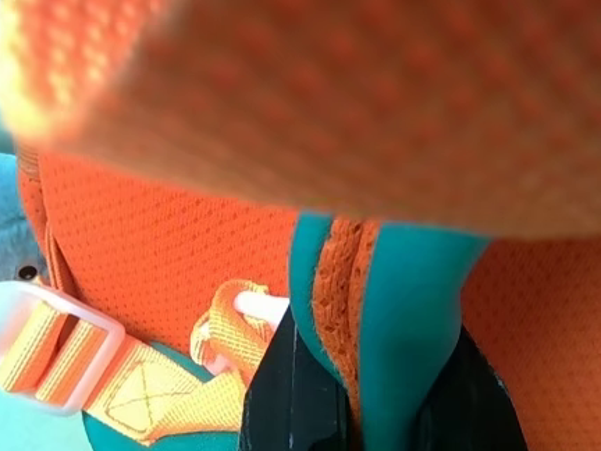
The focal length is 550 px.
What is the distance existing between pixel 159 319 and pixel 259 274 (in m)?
0.035

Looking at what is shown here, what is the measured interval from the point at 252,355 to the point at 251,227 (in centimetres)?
3.1

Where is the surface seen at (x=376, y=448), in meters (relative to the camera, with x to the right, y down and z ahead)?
(0.012, 0.034, 0.081)

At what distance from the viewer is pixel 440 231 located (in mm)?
65

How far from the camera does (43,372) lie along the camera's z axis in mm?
139

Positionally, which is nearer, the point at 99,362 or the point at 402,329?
the point at 402,329

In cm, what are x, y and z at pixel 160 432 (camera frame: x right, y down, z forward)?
(-3.7, 5.4, 14.1)

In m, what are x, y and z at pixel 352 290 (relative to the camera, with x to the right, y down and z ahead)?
(0.007, 0.009, 0.072)

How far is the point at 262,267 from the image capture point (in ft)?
0.442

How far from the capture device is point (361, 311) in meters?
0.072

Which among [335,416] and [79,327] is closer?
[335,416]

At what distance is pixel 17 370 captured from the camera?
0.133 meters

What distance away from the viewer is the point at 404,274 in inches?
2.68

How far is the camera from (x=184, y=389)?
0.143 metres

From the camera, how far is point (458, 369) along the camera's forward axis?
0.085 metres

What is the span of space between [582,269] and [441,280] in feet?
0.173

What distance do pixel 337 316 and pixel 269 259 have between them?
0.061 meters

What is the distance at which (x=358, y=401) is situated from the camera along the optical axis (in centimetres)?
8.0

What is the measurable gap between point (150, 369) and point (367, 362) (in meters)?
0.089

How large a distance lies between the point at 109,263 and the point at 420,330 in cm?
10.5

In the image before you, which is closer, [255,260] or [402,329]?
[402,329]
